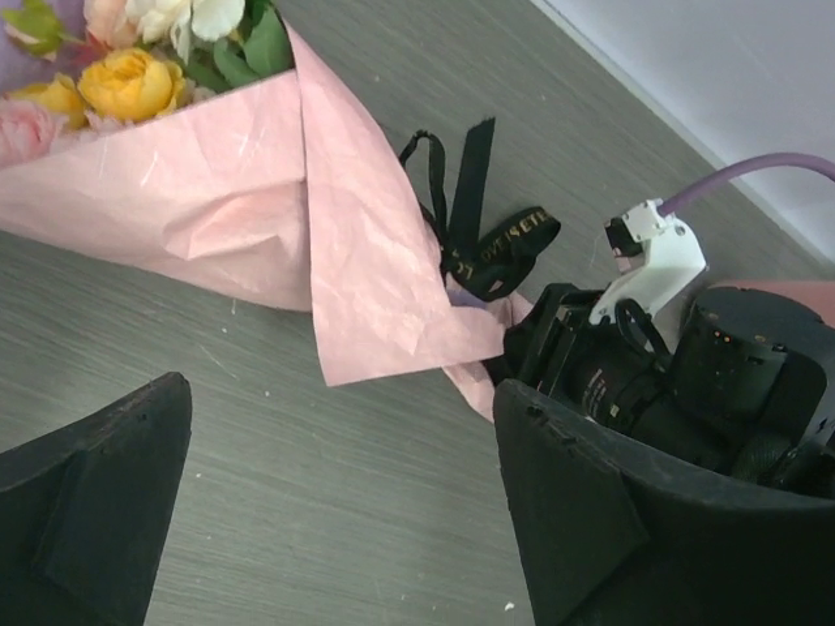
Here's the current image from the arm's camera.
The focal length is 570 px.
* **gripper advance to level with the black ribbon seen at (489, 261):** 0.26 meters
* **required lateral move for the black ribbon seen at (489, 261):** right
